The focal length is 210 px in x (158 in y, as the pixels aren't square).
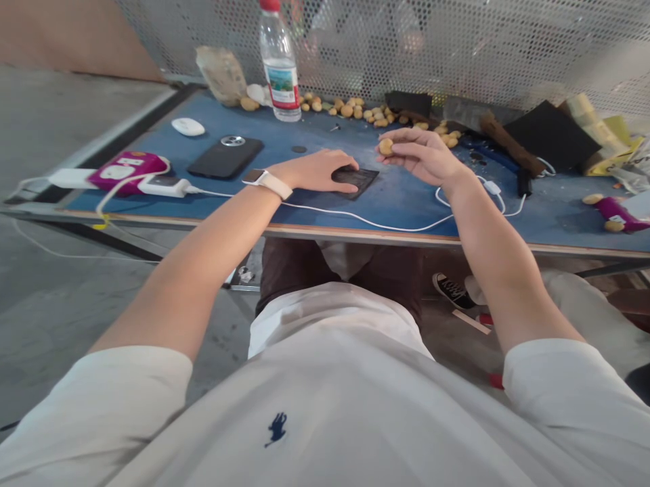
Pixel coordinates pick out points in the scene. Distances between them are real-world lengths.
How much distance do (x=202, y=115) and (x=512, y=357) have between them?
82.1 centimetres

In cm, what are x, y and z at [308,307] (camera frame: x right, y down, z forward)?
(-3.4, 17.9, 44.8)

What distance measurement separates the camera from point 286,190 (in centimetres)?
33.1

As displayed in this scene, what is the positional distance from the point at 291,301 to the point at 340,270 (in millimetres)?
708

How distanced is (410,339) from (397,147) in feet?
1.431

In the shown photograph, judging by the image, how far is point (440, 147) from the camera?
30.1 cm

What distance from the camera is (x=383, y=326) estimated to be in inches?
15.53

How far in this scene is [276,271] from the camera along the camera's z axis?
567mm

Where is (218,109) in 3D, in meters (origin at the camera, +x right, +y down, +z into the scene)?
(-0.251, -0.426, 0.555)

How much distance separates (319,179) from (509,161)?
1.584 ft

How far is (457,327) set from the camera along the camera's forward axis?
95.5 centimetres

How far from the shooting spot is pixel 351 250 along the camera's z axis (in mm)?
1198

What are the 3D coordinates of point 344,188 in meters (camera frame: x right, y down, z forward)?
(0.036, -0.130, 0.375)

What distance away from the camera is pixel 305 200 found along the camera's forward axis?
1.246ft

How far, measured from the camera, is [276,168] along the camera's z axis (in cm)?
35.2

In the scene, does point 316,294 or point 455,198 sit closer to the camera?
point 455,198

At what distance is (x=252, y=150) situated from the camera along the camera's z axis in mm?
460

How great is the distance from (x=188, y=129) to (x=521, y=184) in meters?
0.708

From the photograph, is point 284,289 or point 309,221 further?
point 284,289

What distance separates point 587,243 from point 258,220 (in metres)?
0.591
